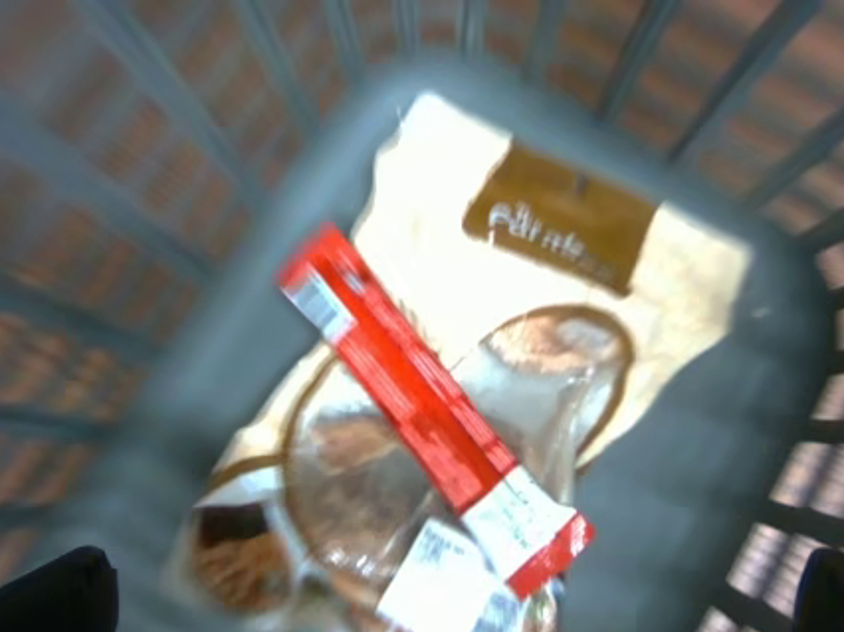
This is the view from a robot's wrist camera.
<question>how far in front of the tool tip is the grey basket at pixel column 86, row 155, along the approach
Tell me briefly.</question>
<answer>Estimated 4.0 in.</answer>
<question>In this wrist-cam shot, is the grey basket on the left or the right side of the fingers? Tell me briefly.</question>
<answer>Left.</answer>
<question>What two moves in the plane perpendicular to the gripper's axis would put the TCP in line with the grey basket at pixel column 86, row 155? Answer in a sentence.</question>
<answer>The gripper should go 3.7 in to the left and 1.8 in up.</answer>
